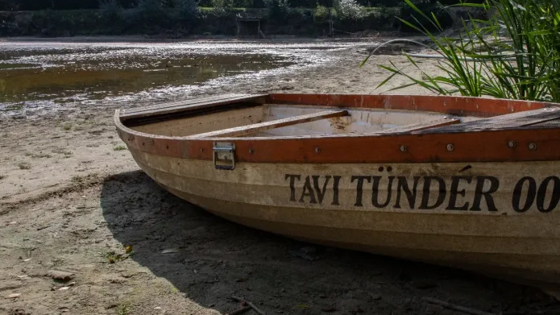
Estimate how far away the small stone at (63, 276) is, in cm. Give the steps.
Edge pixels: (48, 273), (74, 277)
Physical span ≈ 13.8 cm
Span in pixels = √((74 - 48)² + (277 - 273)²) = 26 px
Focal length ≈ 630 px
Depth = focal length · physical span / span in pixels = 630 · 13.8 / 26 = 334.4 cm
